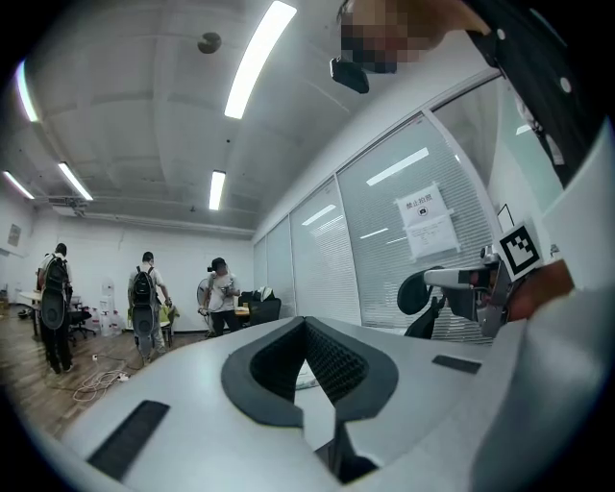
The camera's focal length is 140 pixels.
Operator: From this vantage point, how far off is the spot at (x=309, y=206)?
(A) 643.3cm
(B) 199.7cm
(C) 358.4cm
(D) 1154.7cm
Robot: B
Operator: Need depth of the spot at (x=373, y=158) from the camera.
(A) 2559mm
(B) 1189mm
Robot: B
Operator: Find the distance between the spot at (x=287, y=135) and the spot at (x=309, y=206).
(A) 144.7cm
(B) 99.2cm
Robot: A
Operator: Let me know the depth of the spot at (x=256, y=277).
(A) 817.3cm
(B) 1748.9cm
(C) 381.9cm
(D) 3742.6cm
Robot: C
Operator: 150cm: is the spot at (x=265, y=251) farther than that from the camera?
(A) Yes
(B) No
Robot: A
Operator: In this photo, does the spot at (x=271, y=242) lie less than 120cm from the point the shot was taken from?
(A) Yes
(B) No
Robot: B
